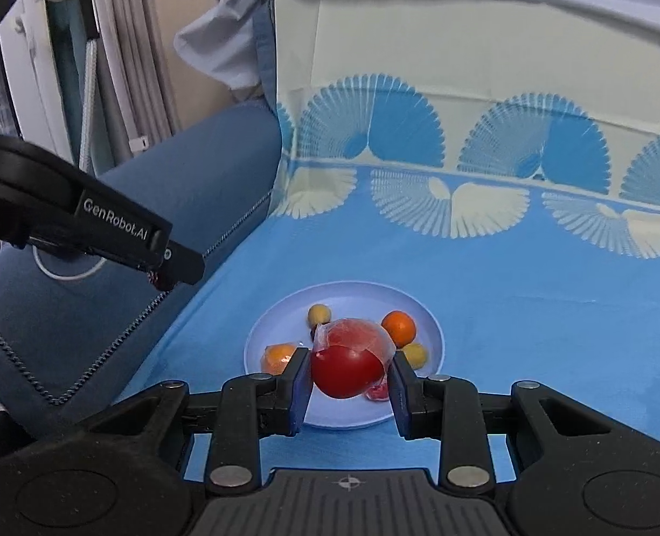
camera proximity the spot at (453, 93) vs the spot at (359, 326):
the spot at (359, 326)
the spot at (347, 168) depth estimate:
27.9 inches
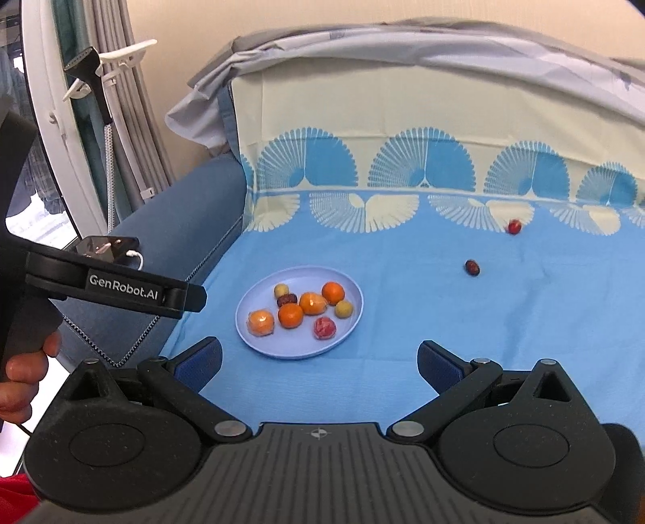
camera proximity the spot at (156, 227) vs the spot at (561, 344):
the spot at (561, 344)
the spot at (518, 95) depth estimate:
21.0 inches
